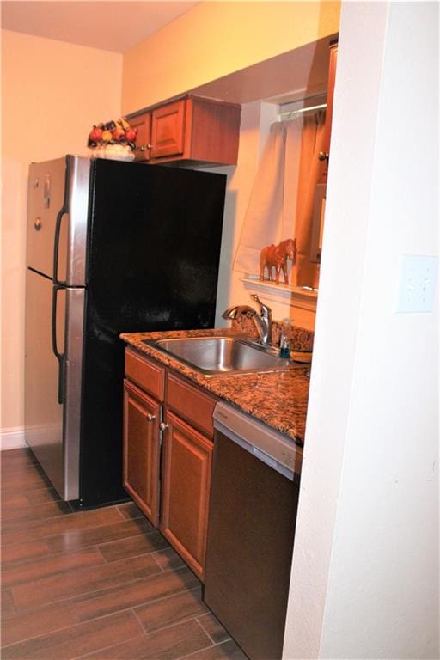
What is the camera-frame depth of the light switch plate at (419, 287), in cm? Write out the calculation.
Opposite edges: (419, 255), (414, 313)
Physical size across the line of sight ≈ 11.6 cm
Apparent size = √((419 - 414)² + (313 - 255)²) = 58 px
Focal length ≈ 560 px
Depth = focal length × physical size / apparent size = 560 × 11.6 / 58 = 112.0 cm
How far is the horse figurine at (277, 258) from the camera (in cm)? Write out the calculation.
Opposite edges: (286, 239), (286, 284)
Physical size across the line of sight ≈ 21.4 cm
Apparent size = 284 - 239 = 45 px
Depth = focal length × physical size / apparent size = 560 × 21.4 / 45 = 266.3 cm
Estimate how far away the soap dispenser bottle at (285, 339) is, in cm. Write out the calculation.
Opposite edges: (284, 319), (284, 358)
Physical size across the line of sight ≈ 17.6 cm
Apparent size = 358 - 319 = 39 px
Depth = focal length × physical size / apparent size = 560 × 17.6 / 39 = 252.7 cm
